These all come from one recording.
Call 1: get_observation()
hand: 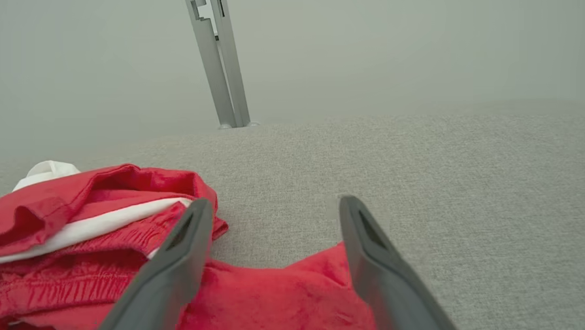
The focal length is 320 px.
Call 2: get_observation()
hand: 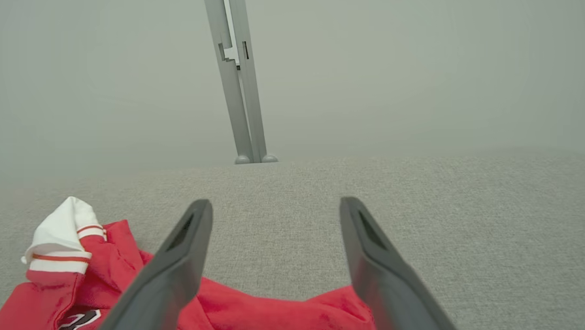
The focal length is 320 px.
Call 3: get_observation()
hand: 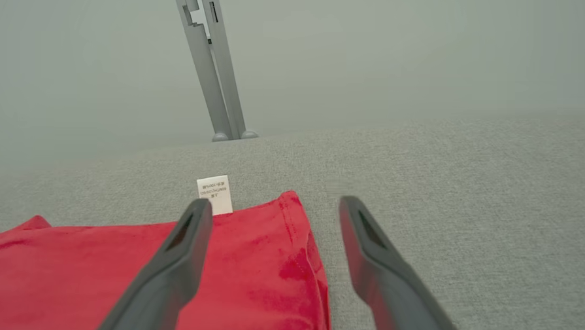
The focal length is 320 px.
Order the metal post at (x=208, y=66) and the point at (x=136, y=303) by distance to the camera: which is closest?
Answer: point at (x=136, y=303)
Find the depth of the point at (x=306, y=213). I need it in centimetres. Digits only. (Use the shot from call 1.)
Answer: 27.2
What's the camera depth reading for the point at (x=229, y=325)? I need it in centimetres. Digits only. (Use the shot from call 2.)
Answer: 20.2
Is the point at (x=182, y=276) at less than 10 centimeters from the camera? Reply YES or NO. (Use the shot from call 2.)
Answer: YES
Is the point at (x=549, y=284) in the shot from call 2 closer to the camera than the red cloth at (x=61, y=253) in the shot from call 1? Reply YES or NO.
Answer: NO
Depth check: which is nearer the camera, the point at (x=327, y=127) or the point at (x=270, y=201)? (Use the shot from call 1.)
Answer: point at (x=270, y=201)
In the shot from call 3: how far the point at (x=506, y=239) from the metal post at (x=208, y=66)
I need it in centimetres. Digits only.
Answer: 59.0
